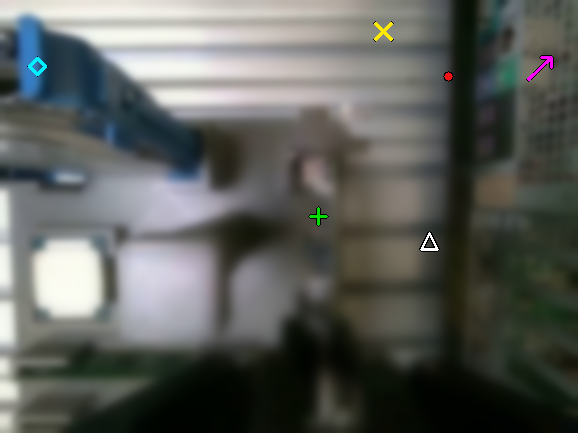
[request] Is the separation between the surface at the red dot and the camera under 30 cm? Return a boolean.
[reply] True
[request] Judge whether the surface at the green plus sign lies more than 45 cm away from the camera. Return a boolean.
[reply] False
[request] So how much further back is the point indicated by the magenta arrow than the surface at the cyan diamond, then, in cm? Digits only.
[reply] 8.6
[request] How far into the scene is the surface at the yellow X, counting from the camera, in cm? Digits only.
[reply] 23.1
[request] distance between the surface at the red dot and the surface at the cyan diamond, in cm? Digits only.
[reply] 23.4
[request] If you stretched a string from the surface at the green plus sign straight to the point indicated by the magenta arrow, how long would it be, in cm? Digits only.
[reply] 14.4
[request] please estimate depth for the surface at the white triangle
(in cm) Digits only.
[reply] 23.9
